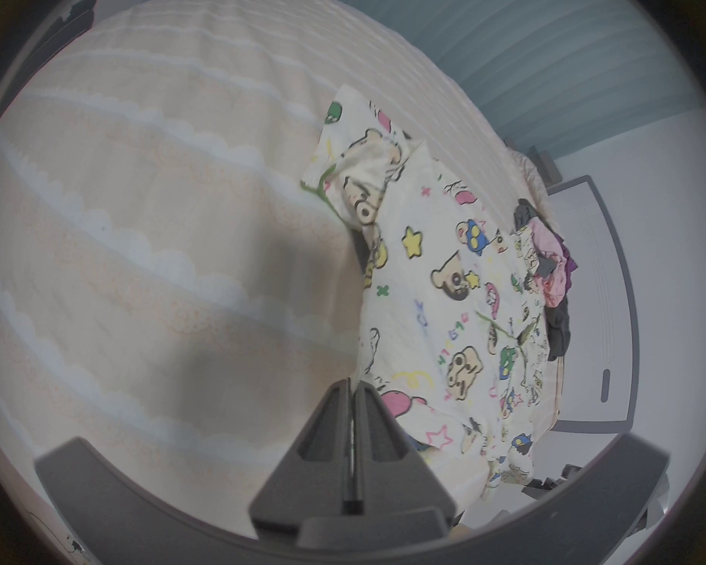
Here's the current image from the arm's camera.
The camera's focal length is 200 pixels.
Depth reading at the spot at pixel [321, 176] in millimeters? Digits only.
125
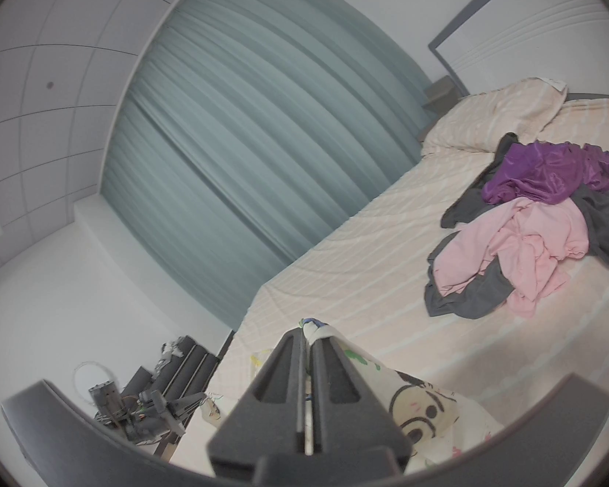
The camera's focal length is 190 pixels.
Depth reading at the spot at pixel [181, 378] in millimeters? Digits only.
1615
